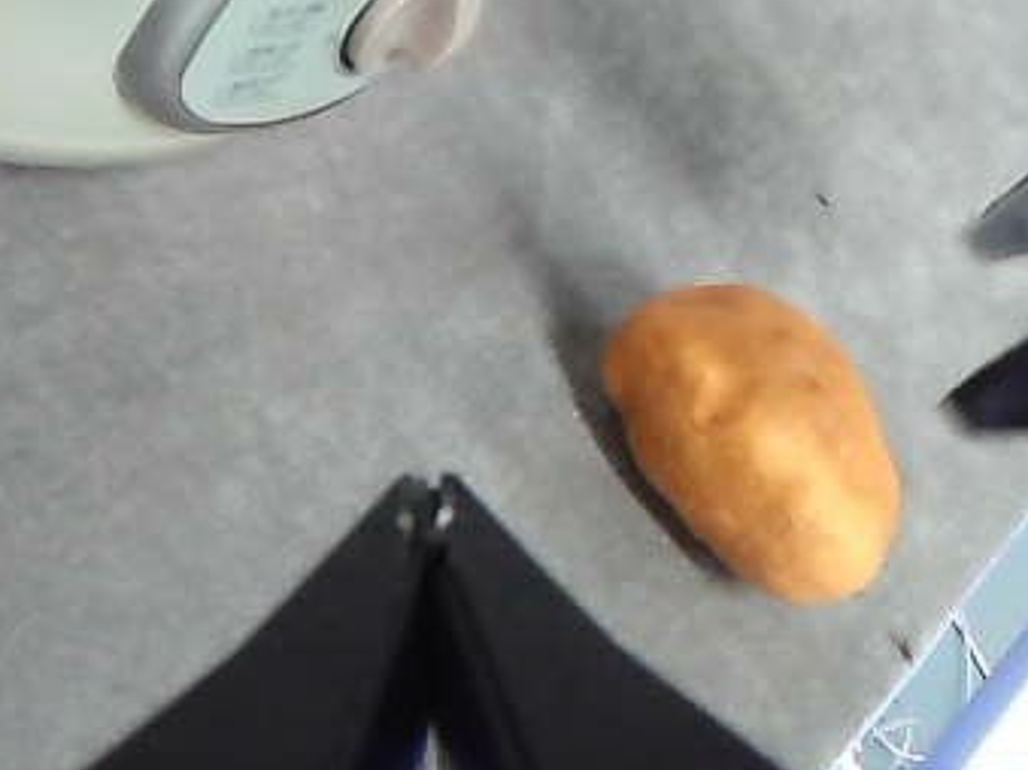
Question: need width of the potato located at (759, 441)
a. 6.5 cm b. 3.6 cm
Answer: a

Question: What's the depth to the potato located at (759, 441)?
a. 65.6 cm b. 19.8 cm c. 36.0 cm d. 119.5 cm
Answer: c

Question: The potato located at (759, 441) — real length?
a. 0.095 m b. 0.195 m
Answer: a

